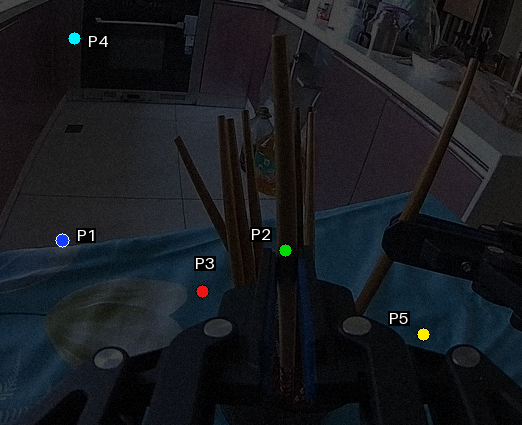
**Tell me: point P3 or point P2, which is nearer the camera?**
Point P2.

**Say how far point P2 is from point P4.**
227.6 centimetres.

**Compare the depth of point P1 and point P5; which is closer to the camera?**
Point P5.

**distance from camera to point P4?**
177.1 centimetres.

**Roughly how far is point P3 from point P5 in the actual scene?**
22.4 centimetres.

